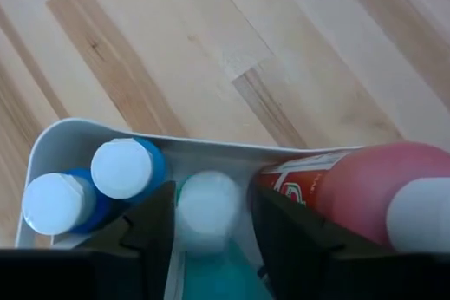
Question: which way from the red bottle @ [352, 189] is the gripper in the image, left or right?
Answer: left

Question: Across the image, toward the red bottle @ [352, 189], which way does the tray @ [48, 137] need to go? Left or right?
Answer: right

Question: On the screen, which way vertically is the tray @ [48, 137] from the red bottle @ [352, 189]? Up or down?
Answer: up

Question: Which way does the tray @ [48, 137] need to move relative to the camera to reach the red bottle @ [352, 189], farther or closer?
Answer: closer

